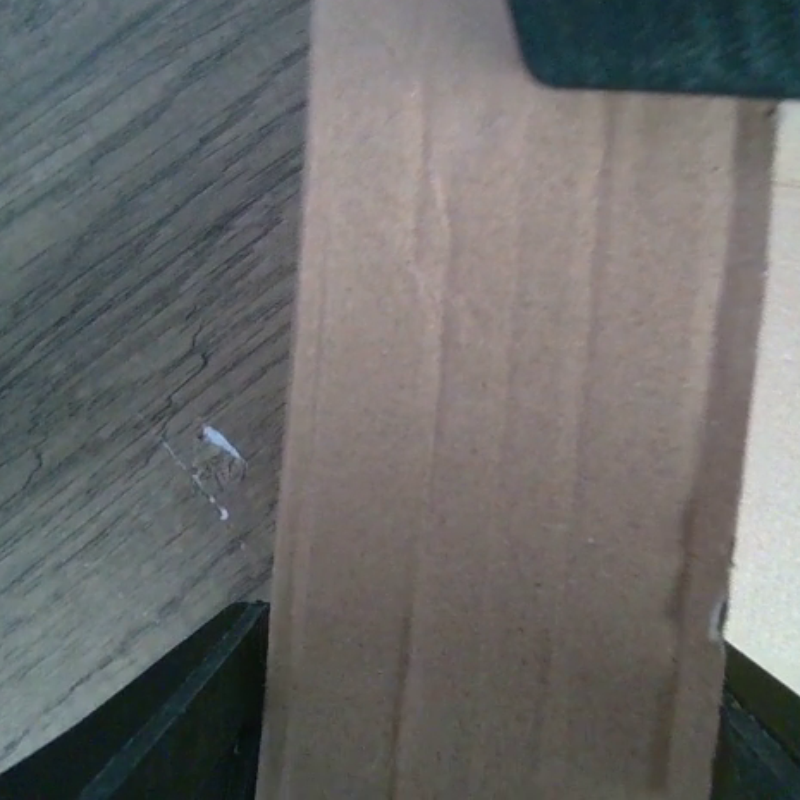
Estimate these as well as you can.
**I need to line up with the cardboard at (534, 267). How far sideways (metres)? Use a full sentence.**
The lateral shift required before the jaws line up with the cardboard at (534, 267) is 0.008 m right.

